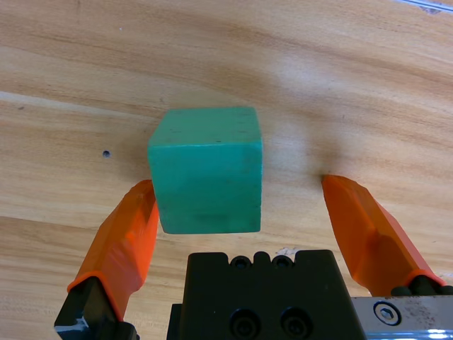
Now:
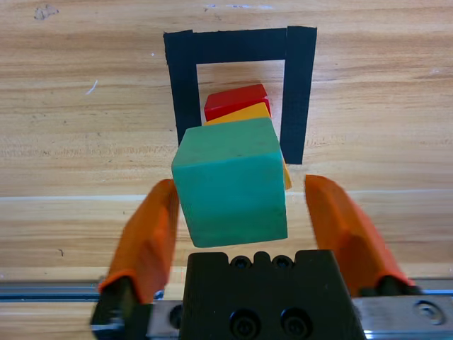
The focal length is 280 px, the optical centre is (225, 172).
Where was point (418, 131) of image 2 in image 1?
out of view
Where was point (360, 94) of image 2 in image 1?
out of view
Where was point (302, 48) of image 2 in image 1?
out of view
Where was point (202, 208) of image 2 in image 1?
moved
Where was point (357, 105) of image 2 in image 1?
out of view
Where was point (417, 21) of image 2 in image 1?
out of view
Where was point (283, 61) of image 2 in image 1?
out of view
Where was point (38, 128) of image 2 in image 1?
hidden
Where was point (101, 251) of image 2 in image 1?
out of view
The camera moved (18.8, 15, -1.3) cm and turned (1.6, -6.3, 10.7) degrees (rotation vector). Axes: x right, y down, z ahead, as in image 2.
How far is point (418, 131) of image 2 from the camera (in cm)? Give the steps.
Same point in image 1: out of view, so can't triangulate
Depth ≈ 21.7 cm
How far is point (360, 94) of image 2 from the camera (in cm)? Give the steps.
Same point in image 1: out of view, so can't triangulate
Depth ≈ 20.4 cm
